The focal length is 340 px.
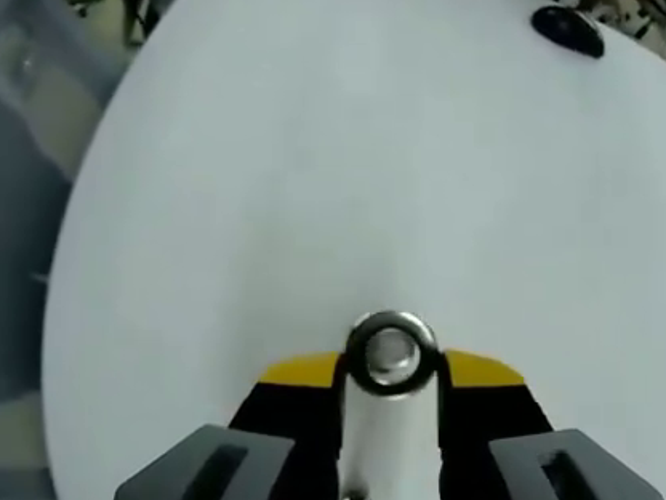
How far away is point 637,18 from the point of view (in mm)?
1047

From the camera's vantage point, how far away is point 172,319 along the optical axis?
7.95 inches

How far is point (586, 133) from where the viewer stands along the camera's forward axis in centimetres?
24.1

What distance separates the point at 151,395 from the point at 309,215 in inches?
6.49

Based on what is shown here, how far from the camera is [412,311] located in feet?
0.675

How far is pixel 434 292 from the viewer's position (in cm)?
20.8

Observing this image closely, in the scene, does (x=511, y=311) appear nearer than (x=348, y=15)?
Yes

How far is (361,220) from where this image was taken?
21.9 centimetres

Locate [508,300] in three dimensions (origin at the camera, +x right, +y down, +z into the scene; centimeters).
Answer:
(11.6, 3.7, 20.7)

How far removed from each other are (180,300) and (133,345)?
5.0cm

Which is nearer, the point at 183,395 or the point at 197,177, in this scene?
the point at 183,395

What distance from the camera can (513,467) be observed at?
47 mm

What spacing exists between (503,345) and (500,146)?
0.152m

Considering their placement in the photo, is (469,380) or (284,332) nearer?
(469,380)

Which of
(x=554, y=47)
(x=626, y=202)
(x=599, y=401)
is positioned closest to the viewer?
(x=599, y=401)

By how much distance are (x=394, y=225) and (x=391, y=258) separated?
0.89 inches

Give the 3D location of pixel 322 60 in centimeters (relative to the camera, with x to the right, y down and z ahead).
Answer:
(-1.3, -15.6, 25.2)

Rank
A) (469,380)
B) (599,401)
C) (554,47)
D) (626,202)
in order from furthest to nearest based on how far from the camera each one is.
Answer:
(554,47), (626,202), (599,401), (469,380)

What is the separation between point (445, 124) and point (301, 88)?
0.116 m

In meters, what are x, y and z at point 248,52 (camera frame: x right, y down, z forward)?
(-0.079, -0.167, 0.253)

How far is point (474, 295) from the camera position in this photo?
208 mm

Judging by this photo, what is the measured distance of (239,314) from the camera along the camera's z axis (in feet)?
0.668

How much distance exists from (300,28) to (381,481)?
1.188ft
